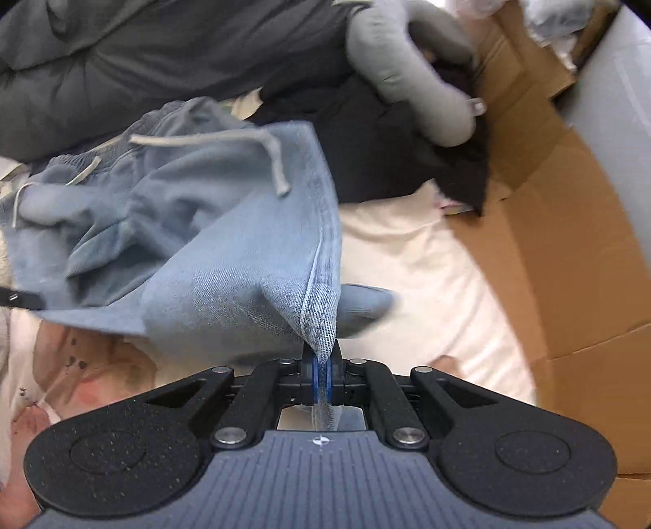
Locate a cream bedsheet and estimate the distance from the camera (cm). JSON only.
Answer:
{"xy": [419, 261], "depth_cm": 41.0}

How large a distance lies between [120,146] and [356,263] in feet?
1.387

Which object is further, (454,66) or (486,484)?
(454,66)

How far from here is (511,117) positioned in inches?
15.72

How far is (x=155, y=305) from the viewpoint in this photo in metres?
0.138

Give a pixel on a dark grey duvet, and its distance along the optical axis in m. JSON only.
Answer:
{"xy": [163, 53], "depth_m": 0.300}

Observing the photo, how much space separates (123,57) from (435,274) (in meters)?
0.556

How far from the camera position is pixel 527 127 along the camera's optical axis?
0.374 metres

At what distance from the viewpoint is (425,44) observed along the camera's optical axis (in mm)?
407

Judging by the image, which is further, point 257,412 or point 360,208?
point 360,208

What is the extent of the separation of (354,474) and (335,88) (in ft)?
1.540

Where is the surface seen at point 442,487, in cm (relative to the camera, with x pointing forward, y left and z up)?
(4.0, -2.1, -3.7)

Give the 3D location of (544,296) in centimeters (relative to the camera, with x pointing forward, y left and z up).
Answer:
(40.2, -37.3, -3.5)

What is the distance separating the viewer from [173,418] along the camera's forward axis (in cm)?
5.7

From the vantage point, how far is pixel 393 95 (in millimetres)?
344

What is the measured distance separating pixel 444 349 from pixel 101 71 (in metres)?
0.631

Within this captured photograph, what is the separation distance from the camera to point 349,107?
1.211ft

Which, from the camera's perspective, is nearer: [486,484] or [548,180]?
[486,484]

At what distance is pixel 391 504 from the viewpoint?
3.8 cm

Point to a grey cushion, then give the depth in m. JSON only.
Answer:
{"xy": [403, 77], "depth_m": 0.329}

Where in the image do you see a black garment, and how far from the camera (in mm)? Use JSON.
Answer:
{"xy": [391, 143], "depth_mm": 353}
